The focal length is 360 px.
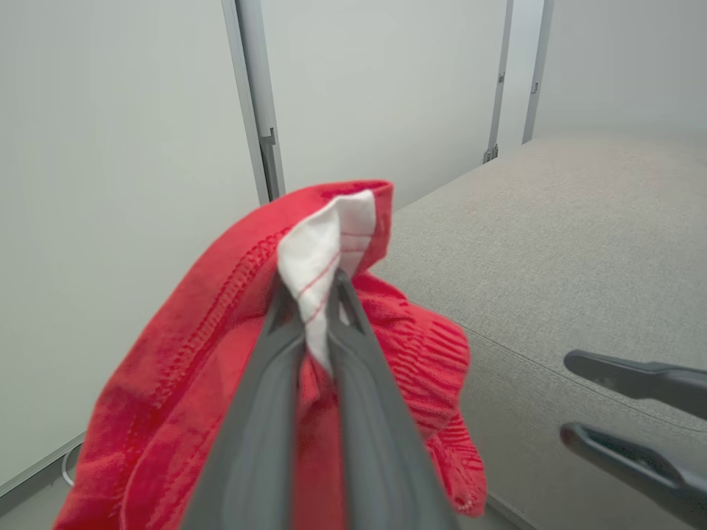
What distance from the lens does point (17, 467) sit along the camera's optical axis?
21.43 inches

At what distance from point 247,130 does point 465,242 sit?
0.460 m

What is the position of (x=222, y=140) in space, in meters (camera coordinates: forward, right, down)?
(0.648, -0.246, -0.235)

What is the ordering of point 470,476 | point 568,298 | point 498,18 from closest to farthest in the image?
point 470,476
point 568,298
point 498,18

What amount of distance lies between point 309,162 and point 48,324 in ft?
1.951

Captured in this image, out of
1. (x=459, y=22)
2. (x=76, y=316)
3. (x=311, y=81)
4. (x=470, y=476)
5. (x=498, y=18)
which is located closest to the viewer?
(x=470, y=476)

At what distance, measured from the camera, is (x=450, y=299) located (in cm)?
46.7

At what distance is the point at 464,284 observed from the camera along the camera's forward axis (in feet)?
1.568

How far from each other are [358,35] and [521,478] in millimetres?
885

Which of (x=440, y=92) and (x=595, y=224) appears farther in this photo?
(x=440, y=92)

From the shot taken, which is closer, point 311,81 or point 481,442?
point 481,442

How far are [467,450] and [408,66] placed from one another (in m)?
1.028

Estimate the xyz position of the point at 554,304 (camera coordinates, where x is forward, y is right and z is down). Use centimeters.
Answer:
(42.7, 23.0, 4.5)

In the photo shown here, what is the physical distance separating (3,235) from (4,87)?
19.7cm

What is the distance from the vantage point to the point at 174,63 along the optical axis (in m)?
0.541

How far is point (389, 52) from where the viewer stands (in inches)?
35.50

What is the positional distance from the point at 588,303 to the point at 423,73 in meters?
0.858

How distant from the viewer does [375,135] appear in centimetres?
97.1

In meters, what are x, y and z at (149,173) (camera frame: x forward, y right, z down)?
(0.568, -0.340, -0.154)

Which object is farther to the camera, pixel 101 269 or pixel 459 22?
pixel 459 22

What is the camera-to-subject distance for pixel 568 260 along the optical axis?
1.596ft

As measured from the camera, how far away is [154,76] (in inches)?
20.66

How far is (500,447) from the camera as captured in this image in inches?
16.84
